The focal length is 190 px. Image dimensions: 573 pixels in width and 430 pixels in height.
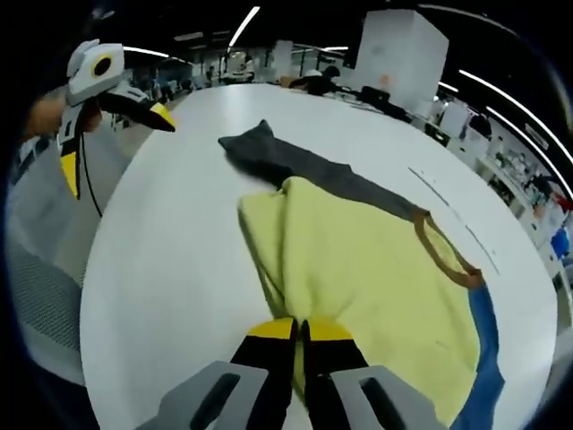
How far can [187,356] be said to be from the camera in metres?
0.097

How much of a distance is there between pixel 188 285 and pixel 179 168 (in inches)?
7.94

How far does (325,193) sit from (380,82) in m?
3.001

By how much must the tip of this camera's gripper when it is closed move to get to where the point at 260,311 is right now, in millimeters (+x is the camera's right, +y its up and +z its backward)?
(-38, -4, -3)

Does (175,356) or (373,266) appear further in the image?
(373,266)

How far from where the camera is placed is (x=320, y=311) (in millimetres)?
123

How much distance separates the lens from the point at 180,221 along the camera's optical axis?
0.176 m

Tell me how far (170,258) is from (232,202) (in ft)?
0.302

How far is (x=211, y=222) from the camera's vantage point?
18.1cm

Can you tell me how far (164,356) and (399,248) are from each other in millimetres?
238

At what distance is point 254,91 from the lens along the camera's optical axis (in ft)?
2.730

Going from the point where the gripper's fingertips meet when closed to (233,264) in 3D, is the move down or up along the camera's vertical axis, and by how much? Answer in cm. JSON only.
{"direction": "up", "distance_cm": 2.7}

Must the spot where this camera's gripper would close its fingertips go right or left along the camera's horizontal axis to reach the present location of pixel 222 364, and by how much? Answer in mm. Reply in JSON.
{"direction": "left", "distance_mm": 40}

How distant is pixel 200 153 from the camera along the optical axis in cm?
27.9

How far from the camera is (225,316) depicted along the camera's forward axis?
0.123 metres

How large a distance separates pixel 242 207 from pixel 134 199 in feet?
0.561

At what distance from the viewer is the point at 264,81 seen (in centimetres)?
406.9

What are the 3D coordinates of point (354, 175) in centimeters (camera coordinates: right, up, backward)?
(8.9, 8.5, -26.9)

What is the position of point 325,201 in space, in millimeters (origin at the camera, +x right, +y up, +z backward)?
(31, 33, -201)

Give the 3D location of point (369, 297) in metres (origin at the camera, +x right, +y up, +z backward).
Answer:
(0.060, -0.054, -0.141)

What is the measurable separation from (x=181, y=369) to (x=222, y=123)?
49.2 cm

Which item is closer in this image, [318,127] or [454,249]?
[454,249]

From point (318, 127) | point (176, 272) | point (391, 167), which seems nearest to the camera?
point (176, 272)

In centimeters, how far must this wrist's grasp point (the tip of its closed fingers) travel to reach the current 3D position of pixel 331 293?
1.9

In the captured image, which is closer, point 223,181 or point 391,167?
point 223,181

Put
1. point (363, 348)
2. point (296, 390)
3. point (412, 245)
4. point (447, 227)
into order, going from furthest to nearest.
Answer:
1. point (447, 227)
2. point (412, 245)
3. point (363, 348)
4. point (296, 390)

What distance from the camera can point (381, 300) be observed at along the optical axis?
0.141m
